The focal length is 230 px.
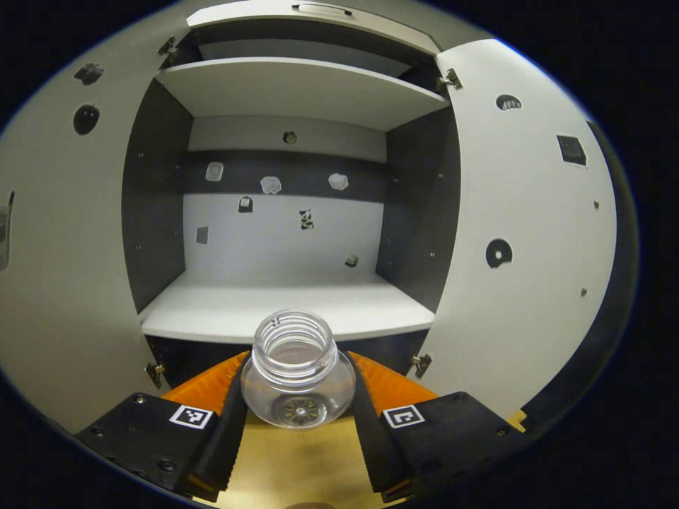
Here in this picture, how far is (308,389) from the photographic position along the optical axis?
9.3 cm

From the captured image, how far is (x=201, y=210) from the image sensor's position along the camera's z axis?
445 millimetres

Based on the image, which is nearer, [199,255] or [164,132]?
[164,132]

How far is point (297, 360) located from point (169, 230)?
1.349 ft

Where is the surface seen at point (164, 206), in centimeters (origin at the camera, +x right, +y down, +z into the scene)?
(-31.4, -10.6, 31.3)

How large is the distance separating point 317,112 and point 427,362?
23.67 inches

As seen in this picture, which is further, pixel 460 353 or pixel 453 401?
pixel 460 353

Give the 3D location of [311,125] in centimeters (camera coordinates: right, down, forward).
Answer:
(-5.1, -34.9, 45.5)

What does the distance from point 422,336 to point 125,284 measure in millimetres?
449

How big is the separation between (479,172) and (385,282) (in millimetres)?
336

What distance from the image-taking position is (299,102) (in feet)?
1.198

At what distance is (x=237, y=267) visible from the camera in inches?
19.71

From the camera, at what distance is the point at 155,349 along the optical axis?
0.729ft

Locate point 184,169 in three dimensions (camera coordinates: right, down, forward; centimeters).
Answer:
(-34.0, -22.7, 38.9)

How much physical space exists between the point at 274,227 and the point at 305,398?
460 mm

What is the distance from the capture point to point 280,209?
49.6 centimetres

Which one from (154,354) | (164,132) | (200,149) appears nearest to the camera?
(154,354)

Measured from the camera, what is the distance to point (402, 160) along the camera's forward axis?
0.457 m

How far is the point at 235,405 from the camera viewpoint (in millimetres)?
75

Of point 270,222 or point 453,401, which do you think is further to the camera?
point 270,222

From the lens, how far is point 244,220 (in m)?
0.481

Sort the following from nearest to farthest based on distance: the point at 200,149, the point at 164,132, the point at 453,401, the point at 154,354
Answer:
the point at 453,401 < the point at 154,354 < the point at 164,132 < the point at 200,149

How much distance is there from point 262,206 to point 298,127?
236mm
